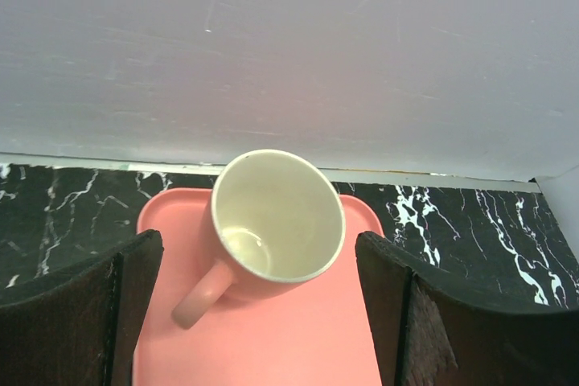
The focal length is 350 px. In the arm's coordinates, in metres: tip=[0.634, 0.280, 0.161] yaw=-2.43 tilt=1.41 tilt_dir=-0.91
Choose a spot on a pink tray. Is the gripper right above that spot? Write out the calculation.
Pink tray: pixel (292, 339)
Spot straight below the gripper: (237, 265)
Gap right in the picture ≈ 0.068 m
Gap up in the picture ≈ -0.020 m
Picture right, in the arm's axes = (cos(yaw), sin(yaw)) = (cos(-2.43), sin(-2.43)) = (-0.757, -0.653)
Picture up, in the arm's axes = (-sin(yaw), cos(yaw)) = (0.653, -0.757)
Move = gap right × picture right + gap up × picture up = 0.068 × (-0.757, -0.653) + (-0.020) × (0.653, -0.757) = (-0.065, -0.029) m
Goal = tip + move = (0.634, 0.280) + (-0.065, -0.029) = (0.569, 0.251) m
Length of the move = √((-0.065)² + (-0.029)²) = 0.071 m
Lined up (within 0.02 m)? 0.071 ≥ 0.02, so no
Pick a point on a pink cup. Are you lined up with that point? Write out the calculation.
Pink cup: pixel (273, 223)
Spot straight below the gripper: (237, 265)
Gap right in the picture ≈ 0.038 m
Gap up in the picture ≈ 0.055 m
Picture right, in the arm's axes = (cos(yaw), sin(yaw)) = (cos(-2.43), sin(-2.43)) = (-0.757, -0.653)
Picture up, in the arm's axes = (-sin(yaw), cos(yaw)) = (0.653, -0.757)
Move = gap right × picture right + gap up × picture up = 0.038 × (-0.757, -0.653) + 0.055 × (0.653, -0.757) = (0.007, -0.066) m
Goal = tip + move = (0.634, 0.280) + (0.007, -0.066) = (0.641, 0.214) m
Length of the move = √(0.007² + (-0.066)²) = 0.066 m
Lined up (within 0.02 m)? 0.066 ≥ 0.02, so no
